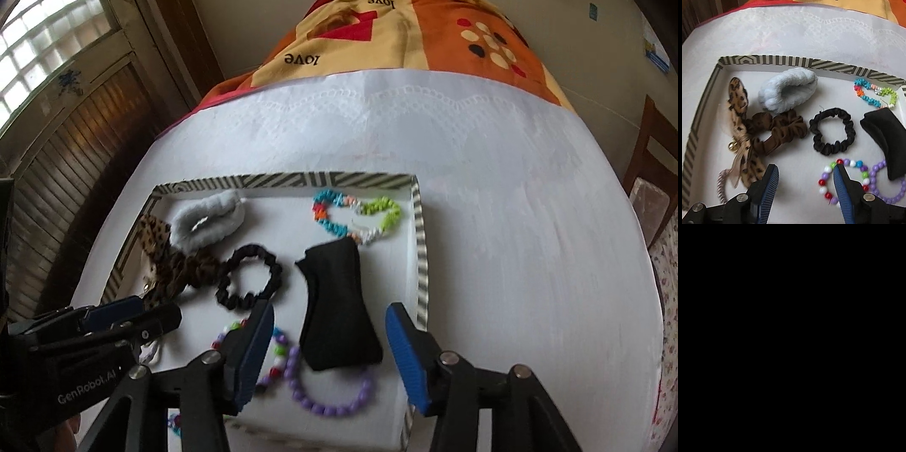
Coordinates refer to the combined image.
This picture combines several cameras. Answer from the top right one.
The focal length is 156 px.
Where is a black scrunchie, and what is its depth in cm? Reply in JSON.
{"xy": [831, 149], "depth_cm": 19.5}
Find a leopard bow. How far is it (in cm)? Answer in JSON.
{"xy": [738, 100], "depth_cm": 17.0}
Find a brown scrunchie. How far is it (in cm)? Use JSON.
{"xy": [781, 130], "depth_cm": 17.5}
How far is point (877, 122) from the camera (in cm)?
20.2
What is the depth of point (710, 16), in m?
0.397
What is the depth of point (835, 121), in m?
0.218
